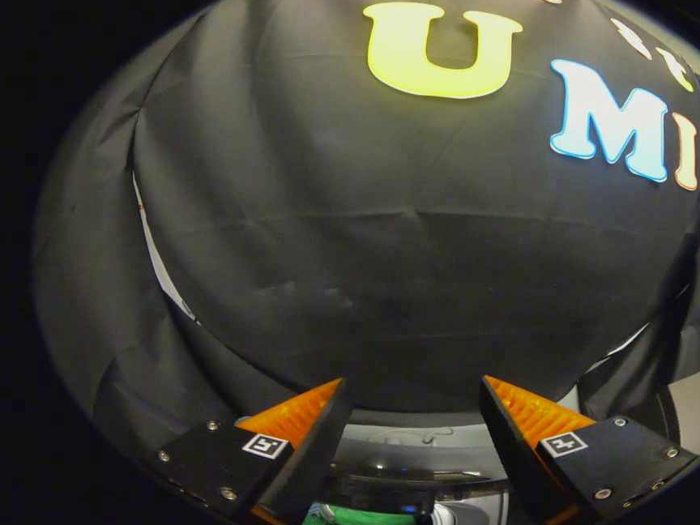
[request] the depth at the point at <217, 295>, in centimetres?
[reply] 52.8 cm
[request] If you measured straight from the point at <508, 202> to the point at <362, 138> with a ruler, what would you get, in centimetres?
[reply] 33.1 cm
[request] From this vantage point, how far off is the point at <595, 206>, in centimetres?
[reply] 40.3 cm
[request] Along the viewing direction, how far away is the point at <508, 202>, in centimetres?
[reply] 46.8 cm
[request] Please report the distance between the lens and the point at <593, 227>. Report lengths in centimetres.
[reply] 42.5 cm
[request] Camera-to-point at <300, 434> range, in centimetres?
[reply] 8.5 cm
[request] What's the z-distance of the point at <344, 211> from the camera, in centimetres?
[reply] 51.3 cm
